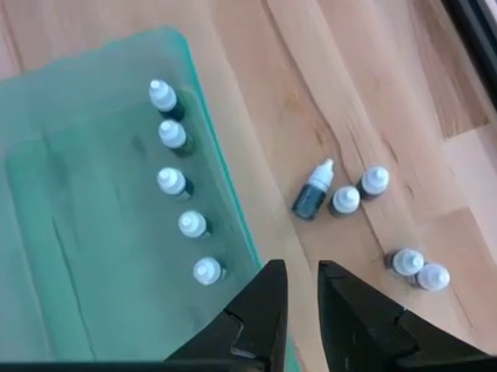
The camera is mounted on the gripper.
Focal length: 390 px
gripper axis vs the cap near <173, 136>: inside 4 cm? -> No
Robot, how far forward along the gripper's pointing direction is the cap near <173, 136> from your fingertips (cm)? Just the number. -> 18.3
Camera view: the small white-capped bottle near <210, 271> left or right of the gripper? -> left
how far forward must the claw go to be level with the small white-capped bottle near <210, 271>
Use cm. Just the number. -> 13.2
